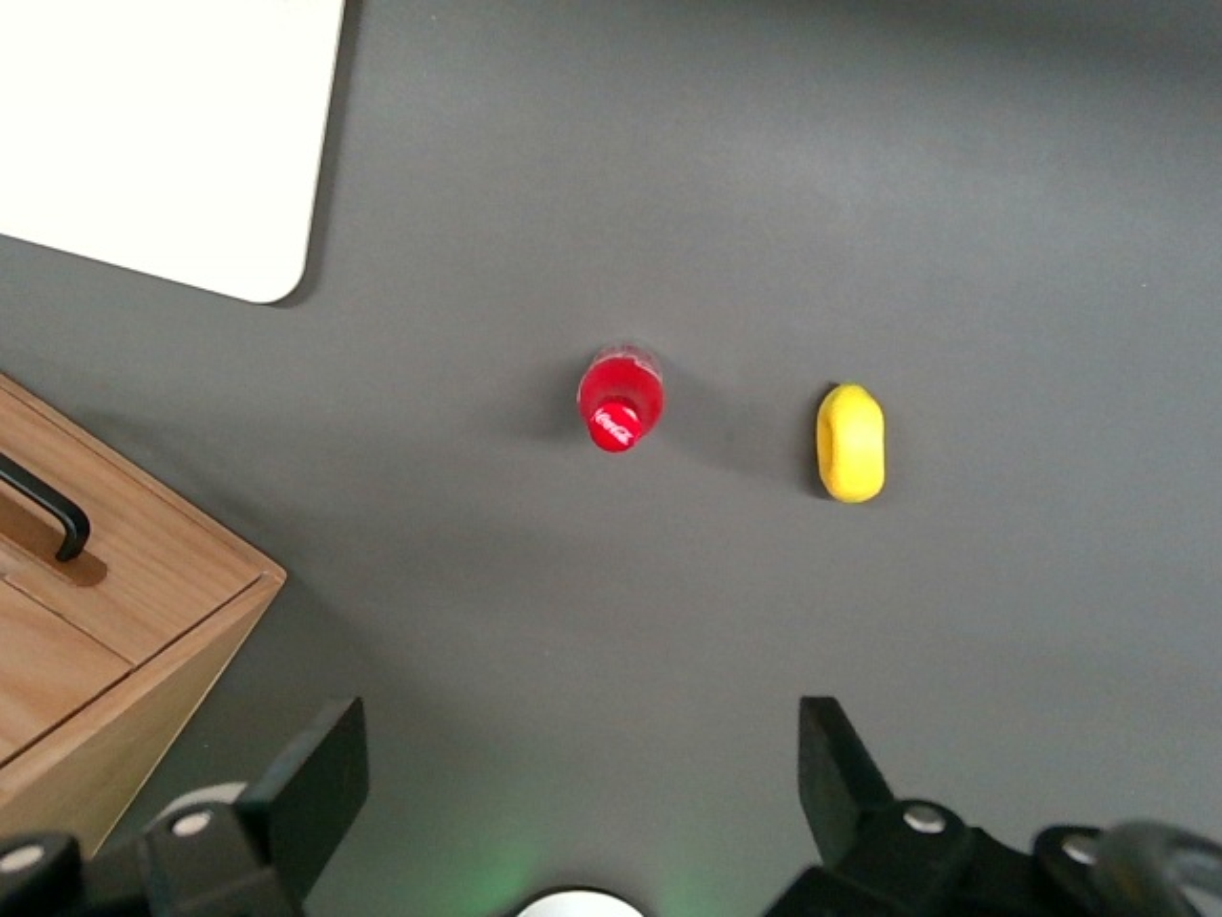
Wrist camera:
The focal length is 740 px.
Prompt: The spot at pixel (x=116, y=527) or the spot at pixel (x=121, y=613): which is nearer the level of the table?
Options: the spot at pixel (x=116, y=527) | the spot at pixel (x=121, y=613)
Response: the spot at pixel (x=116, y=527)

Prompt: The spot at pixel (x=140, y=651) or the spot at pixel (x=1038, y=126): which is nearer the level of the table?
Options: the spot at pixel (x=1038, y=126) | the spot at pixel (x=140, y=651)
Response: the spot at pixel (x=1038, y=126)

